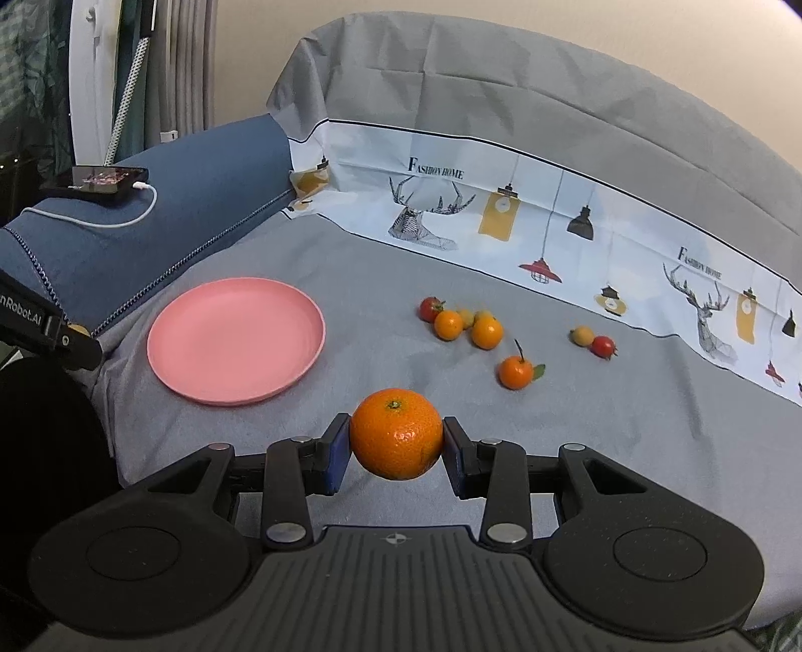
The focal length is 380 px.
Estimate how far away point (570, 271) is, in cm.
62.2
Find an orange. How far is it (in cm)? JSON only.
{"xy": [395, 433], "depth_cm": 12.3}
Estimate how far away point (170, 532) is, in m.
0.050
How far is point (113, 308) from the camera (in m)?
0.333
